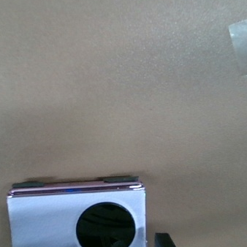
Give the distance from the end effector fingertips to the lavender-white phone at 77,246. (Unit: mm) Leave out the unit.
11

